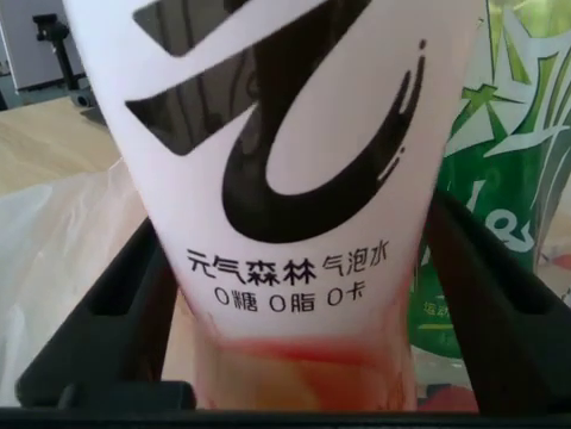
Question: Which one is more distant from the lens: the pink bottle @ (281,178) or the spot at pixel (507,304)?
A) the pink bottle @ (281,178)
B) the spot at pixel (507,304)
Answer: B

Question: depth of the green bottle @ (519,155)
A) 10.8 centimetres
B) 18.0 centimetres
C) 30.0 centimetres
Answer: A

Question: Tell me the distance between the green bottle @ (519,155) and the spot at pixel (513,172).
Answer: 0.5 centimetres

Question: In this image, which is closer: the spot at pixel (22,148) or the spot at pixel (478,324)?
A) the spot at pixel (22,148)
B) the spot at pixel (478,324)
Answer: B

